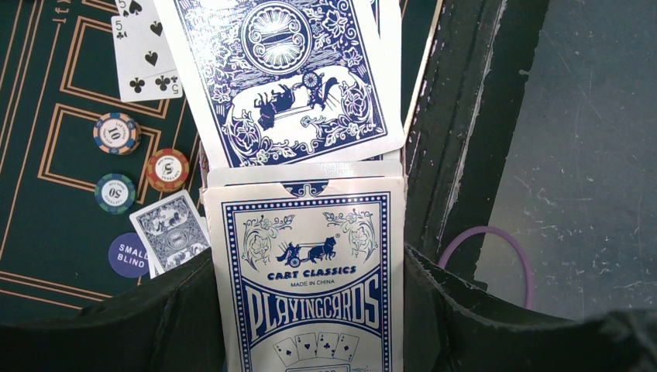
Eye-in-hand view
**Question:** How much distance separates the camera from the blue-backed card seen at x=283, y=78? Use inches. Return JSON.
**Answer:** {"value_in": 4.1}

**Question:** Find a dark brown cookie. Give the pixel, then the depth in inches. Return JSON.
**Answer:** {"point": null, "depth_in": null}

**Question:** Let me know whether the surface at x=449, y=136 is farther from the camera than 10 in. Return JSON.
**Answer:** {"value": true}

